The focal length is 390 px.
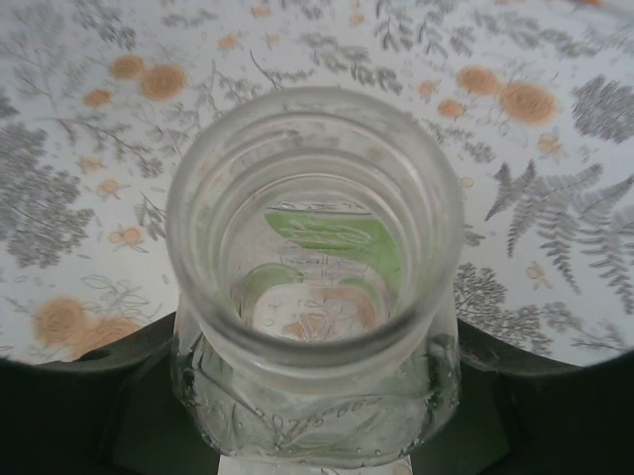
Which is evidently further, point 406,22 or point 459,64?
point 406,22

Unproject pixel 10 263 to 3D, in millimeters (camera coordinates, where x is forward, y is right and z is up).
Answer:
(263, -210, -19)

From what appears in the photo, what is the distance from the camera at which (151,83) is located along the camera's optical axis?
12.86 inches

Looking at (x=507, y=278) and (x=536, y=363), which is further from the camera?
(x=507, y=278)

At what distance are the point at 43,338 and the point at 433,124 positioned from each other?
0.991 feet

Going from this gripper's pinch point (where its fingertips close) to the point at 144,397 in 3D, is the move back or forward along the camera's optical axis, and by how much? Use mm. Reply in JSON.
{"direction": "back", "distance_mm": 85}

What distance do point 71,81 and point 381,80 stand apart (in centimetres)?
26.5

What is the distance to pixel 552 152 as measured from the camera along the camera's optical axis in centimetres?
27.6

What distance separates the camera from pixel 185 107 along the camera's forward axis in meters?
0.313

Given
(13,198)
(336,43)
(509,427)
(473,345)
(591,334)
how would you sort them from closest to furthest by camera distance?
(509,427) → (473,345) → (591,334) → (13,198) → (336,43)

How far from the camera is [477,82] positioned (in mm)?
307

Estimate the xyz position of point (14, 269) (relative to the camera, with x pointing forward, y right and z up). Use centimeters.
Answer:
(26.1, -20.6, -2.3)

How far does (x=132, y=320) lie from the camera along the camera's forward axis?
0.794 feet

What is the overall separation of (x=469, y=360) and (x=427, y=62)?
304 mm

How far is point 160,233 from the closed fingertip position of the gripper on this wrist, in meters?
0.160

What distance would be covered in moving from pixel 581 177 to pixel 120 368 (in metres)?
0.302

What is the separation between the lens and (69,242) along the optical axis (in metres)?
0.267

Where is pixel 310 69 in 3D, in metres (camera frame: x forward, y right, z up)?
(0.323, -0.007, 0.138)

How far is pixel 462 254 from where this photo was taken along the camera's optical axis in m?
0.246

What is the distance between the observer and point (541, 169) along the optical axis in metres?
0.271

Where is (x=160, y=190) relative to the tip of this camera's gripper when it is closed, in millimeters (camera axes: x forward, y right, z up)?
(132, -113, 52)

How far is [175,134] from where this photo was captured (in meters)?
0.302

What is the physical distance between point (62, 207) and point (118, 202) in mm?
41

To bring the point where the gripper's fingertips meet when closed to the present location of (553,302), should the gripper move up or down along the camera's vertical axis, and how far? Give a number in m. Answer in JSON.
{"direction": "down", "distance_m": 0.021}

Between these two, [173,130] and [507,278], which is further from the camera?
[173,130]

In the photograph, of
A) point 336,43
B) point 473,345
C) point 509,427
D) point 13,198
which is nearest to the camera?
point 509,427

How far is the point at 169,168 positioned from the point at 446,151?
8.00 inches
